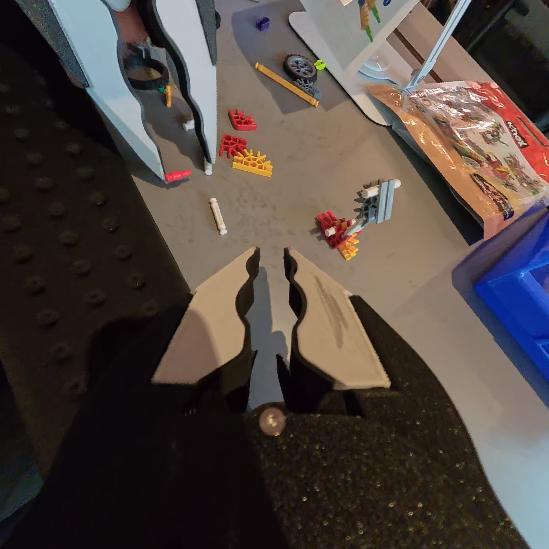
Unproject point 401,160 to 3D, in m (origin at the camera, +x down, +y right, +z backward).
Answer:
(-0.143, 0.159, -0.290)

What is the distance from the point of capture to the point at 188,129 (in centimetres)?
22.1

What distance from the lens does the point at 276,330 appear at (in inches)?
7.00

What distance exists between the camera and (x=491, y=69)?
1.009 meters

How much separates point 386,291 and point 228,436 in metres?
0.204

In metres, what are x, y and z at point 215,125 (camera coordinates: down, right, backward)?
(-0.116, -0.046, -0.179)

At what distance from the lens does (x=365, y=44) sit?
0.750 ft

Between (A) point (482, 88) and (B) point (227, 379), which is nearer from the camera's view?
(B) point (227, 379)

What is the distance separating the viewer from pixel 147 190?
18.9 cm

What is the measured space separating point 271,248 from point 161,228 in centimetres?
9.0

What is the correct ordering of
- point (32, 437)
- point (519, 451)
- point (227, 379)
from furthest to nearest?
1. point (519, 451)
2. point (32, 437)
3. point (227, 379)

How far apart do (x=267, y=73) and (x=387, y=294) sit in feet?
0.947

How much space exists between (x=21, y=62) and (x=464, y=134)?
0.500 meters

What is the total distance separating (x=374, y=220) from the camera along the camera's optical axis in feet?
0.588

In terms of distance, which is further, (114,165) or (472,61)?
(472,61)

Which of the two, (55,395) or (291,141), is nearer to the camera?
(55,395)

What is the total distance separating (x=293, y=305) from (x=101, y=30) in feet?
0.578

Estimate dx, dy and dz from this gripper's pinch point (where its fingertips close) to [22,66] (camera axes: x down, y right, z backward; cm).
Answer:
(-14.1, -18.9, -2.0)

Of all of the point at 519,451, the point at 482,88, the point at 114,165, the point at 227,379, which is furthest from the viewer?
the point at 482,88

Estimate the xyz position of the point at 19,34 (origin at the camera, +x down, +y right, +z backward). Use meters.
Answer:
(-0.189, -0.200, -0.181)

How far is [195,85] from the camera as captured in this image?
0.157 metres

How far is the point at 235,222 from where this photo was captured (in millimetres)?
201

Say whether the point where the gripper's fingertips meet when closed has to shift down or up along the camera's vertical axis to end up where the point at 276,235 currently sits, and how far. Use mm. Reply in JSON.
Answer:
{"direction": "up", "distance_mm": 20}

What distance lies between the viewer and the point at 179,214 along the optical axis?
190 mm

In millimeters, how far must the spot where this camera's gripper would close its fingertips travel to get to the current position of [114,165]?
136

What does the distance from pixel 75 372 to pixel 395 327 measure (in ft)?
0.755

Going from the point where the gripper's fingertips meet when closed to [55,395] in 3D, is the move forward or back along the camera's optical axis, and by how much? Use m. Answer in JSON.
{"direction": "back", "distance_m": 0.034}
